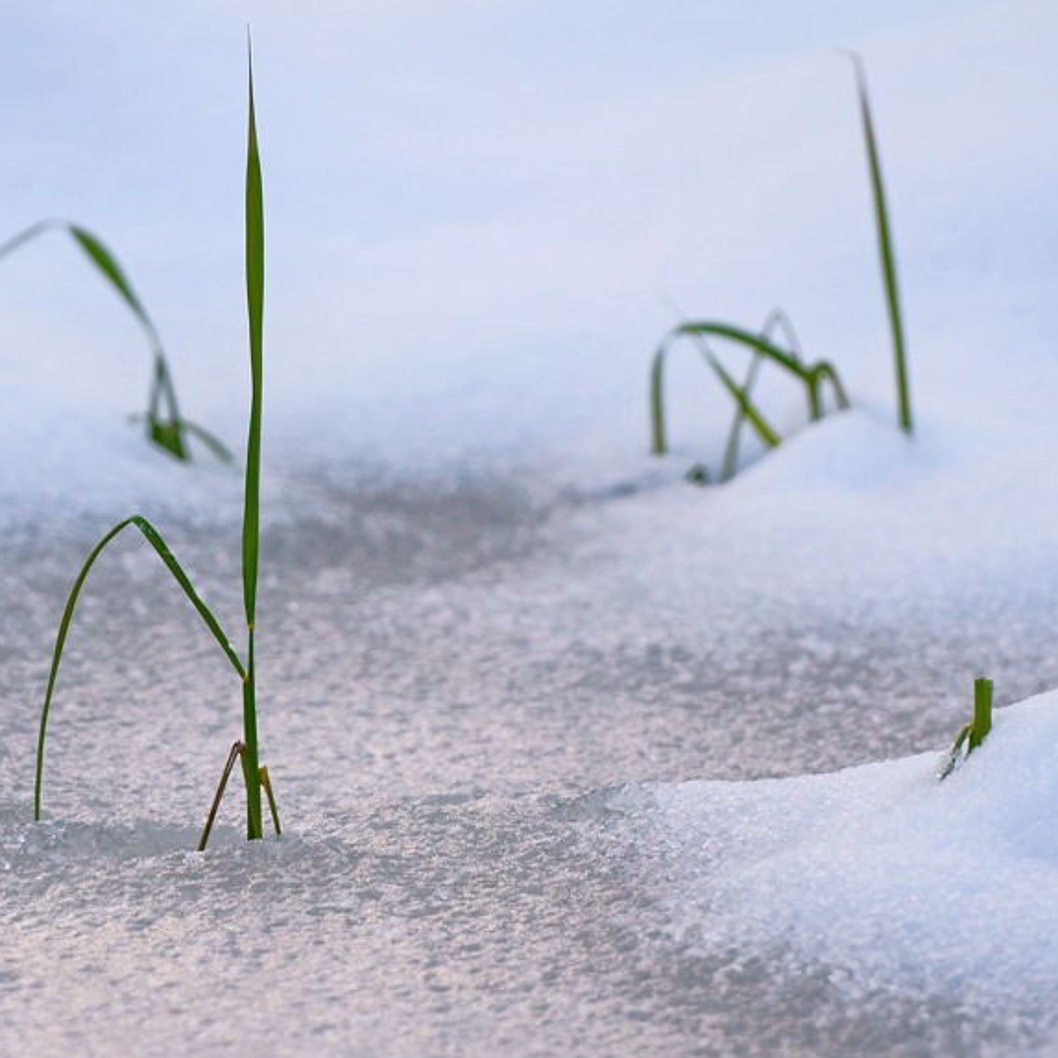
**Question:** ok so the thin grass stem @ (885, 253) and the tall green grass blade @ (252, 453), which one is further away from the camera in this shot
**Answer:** the thin grass stem

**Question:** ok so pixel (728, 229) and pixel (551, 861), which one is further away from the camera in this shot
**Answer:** pixel (728, 229)

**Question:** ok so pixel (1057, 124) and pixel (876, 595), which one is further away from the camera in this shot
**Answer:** pixel (1057, 124)

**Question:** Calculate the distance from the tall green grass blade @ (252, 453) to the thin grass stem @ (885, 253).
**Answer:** about 28.1 centimeters

